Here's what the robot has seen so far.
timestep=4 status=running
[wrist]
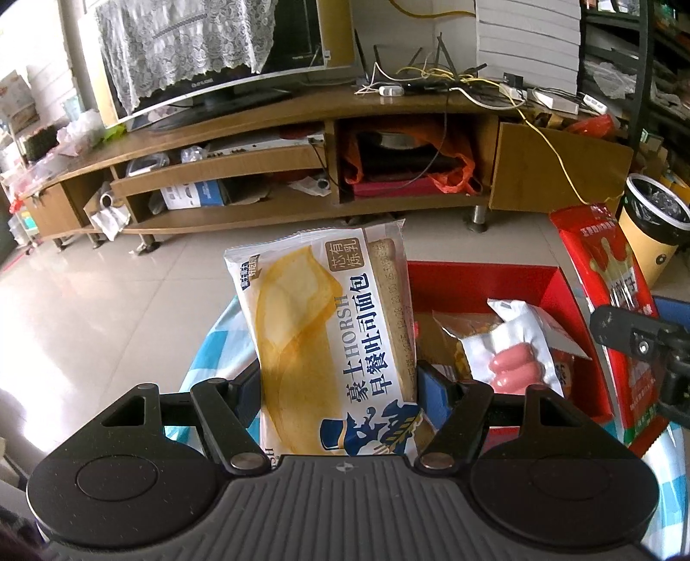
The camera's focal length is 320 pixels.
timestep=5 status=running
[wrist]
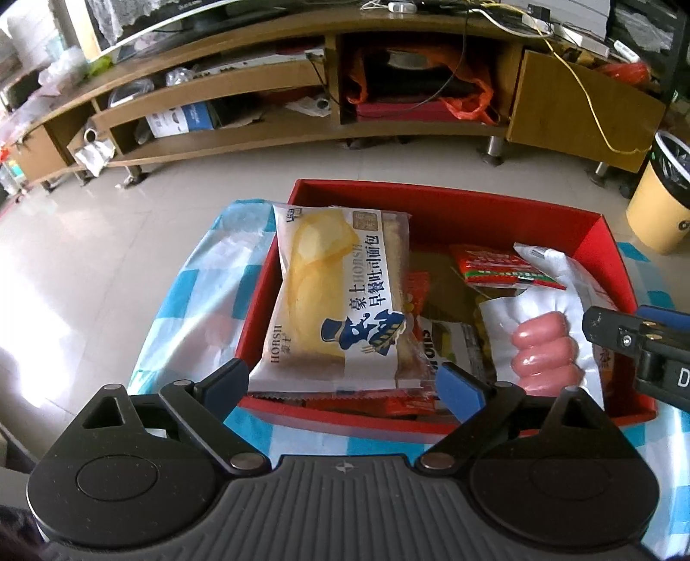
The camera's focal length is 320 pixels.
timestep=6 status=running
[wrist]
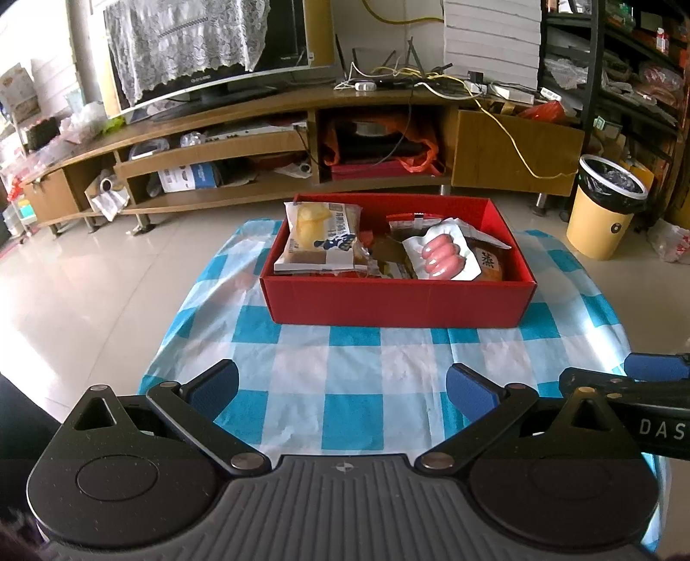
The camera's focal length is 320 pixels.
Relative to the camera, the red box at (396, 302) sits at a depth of 0.316 m.
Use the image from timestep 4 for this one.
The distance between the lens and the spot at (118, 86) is 0.711 m.
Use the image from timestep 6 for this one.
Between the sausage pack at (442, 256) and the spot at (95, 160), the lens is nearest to the sausage pack at (442, 256).
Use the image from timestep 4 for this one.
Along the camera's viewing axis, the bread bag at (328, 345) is 0.137 m out.
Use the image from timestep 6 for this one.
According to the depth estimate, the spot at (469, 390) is 0.115 m from the camera.
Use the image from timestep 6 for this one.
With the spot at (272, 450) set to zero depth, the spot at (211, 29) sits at 0.458 m.
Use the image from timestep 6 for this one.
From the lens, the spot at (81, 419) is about 0.062 m away.
